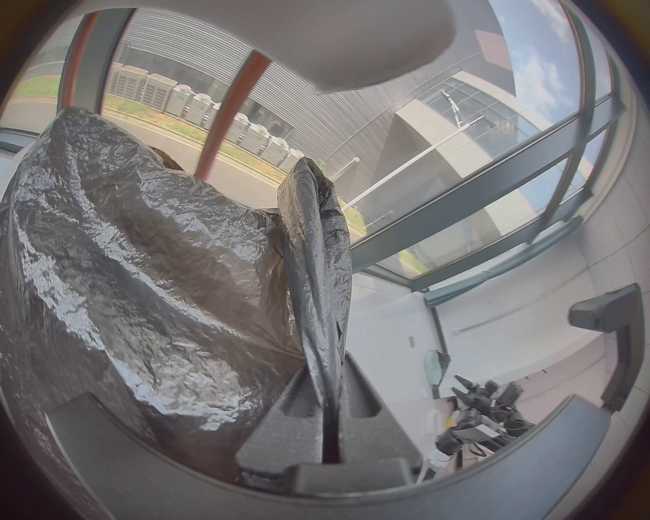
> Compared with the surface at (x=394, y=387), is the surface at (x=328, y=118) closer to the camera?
yes
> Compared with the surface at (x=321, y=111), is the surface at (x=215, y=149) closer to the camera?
yes
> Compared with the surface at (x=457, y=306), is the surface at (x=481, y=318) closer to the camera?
yes
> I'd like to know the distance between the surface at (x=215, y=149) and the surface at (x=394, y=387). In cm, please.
approximately 156.7 cm
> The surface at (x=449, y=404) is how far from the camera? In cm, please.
approximately 193.5 cm
